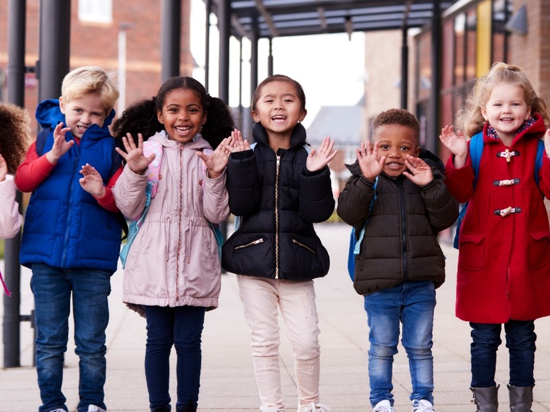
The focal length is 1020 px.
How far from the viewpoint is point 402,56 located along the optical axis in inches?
724

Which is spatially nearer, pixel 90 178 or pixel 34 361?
pixel 90 178

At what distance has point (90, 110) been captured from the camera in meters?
4.88

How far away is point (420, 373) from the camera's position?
4.70 metres

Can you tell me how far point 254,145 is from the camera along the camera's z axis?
488 cm

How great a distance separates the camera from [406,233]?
467cm

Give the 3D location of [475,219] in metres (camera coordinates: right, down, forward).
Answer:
(0.94, 0.06, 4.75)

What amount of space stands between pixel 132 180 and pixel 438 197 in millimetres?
1390

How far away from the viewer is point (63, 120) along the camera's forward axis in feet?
16.3

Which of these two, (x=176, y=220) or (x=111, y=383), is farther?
(x=111, y=383)

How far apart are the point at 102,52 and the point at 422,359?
111 ft

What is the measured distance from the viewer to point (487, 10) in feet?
54.0

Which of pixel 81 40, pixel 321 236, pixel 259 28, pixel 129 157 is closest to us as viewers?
pixel 129 157

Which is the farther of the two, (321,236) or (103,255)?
(321,236)

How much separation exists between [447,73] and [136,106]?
14842 millimetres

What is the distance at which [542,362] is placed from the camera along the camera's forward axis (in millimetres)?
6598

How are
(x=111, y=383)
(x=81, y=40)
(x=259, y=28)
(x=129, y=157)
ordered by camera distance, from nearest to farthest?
(x=129, y=157) < (x=111, y=383) < (x=259, y=28) < (x=81, y=40)

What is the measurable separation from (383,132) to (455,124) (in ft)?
2.94

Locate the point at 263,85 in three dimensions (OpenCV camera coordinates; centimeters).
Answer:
(-5, -57, 485)

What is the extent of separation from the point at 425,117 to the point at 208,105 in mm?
16194

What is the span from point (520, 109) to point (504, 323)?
3.27ft

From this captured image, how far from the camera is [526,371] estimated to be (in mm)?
4679

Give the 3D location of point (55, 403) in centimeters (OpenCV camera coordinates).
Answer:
(-102, 92, 478)
